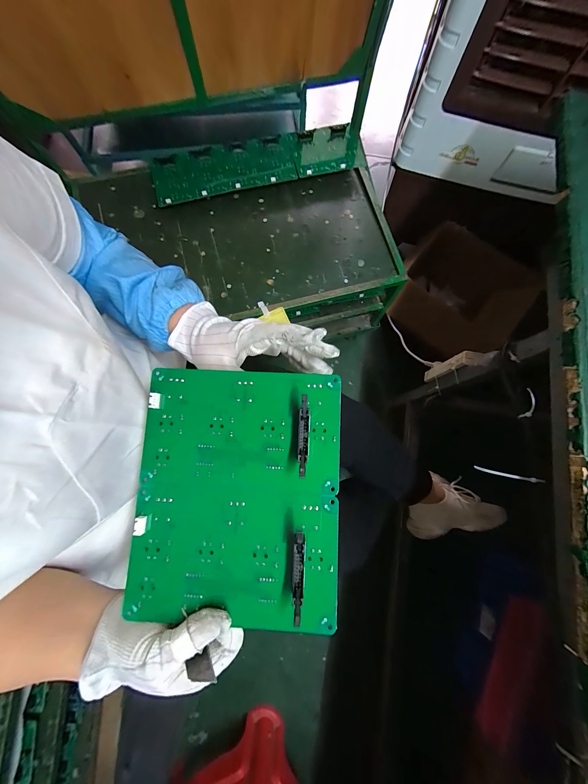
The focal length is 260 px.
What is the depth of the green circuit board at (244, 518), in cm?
21.3
